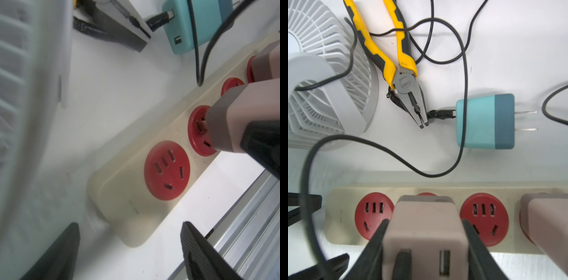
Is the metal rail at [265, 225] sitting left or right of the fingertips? right
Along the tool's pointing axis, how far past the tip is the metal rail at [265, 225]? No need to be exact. about 69 millimeters
